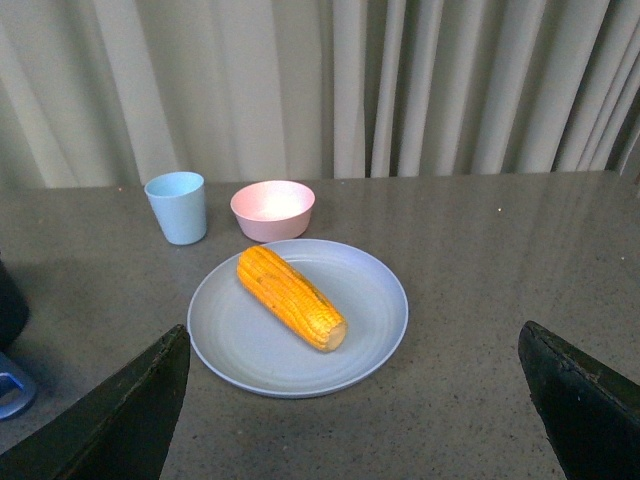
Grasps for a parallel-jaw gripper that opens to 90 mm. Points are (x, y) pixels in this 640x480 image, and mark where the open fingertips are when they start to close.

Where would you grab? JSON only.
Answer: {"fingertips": [[247, 315], [317, 283]]}

